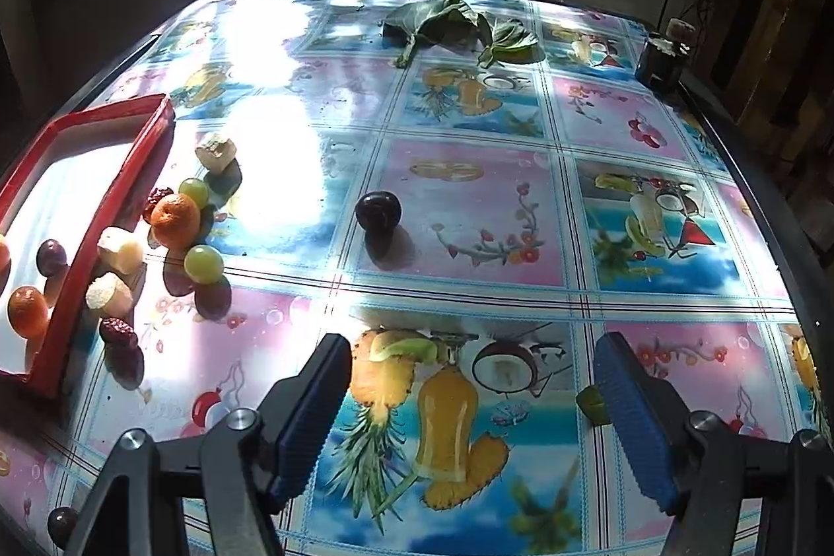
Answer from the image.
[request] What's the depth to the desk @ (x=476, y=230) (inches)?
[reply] Looks like 10.2 in.
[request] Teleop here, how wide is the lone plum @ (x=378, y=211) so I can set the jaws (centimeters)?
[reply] It measures about 2.8 cm.
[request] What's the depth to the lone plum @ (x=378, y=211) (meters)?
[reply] I'd say 0.237 m.
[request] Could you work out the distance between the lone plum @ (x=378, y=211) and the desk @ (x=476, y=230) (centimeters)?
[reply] Straight line: 6.3 cm.
